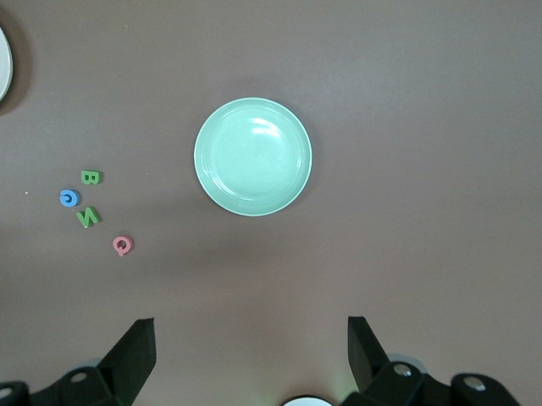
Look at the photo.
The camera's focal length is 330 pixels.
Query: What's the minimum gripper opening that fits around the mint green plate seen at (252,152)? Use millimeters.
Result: about 197 mm
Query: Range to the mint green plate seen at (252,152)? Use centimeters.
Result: about 56.9 cm
